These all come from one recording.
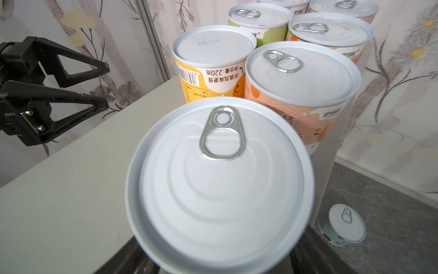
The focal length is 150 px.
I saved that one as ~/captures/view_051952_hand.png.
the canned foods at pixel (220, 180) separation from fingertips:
4cm
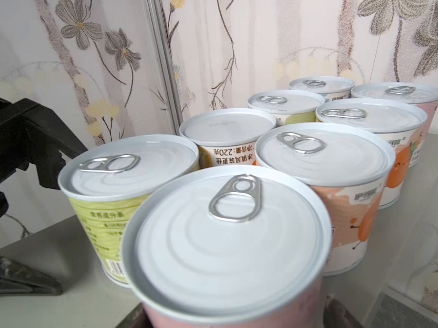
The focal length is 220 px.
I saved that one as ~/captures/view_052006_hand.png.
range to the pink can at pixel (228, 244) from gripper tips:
4cm
